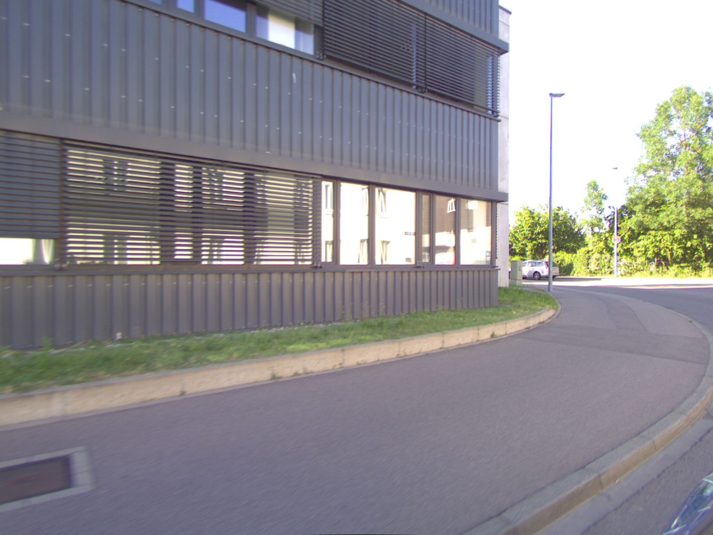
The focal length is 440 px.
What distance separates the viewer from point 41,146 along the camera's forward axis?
17.7 feet

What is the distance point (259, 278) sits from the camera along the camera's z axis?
7.17m

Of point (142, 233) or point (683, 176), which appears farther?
point (683, 176)

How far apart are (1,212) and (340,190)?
4.91 m

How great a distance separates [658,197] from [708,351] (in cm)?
3171

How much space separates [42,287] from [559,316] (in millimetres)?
10483

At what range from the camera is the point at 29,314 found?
545 centimetres

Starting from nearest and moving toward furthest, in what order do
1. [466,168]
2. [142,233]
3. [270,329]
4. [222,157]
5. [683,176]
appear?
[142,233]
[222,157]
[270,329]
[466,168]
[683,176]

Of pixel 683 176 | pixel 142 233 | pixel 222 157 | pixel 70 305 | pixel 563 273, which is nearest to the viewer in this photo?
pixel 70 305

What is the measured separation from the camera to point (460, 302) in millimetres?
9975

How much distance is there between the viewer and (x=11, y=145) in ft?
17.0

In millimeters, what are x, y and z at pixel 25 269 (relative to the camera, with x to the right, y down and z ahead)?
(-4019, 25, 5425)

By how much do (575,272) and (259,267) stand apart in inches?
1468

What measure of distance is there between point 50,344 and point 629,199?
38700 millimetres

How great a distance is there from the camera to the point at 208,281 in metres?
6.69

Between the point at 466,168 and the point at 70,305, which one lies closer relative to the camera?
the point at 70,305

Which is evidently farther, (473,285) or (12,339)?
(473,285)

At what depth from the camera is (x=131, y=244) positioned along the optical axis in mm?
6173

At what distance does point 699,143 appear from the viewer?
3047 centimetres

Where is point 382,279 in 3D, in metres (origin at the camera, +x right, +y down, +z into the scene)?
(0.51, 0.23, 8.69)

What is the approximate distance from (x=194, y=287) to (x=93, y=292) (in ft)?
4.18

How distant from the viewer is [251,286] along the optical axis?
278 inches

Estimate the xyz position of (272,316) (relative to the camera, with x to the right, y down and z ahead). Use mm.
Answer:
(-1382, 767, 7280)
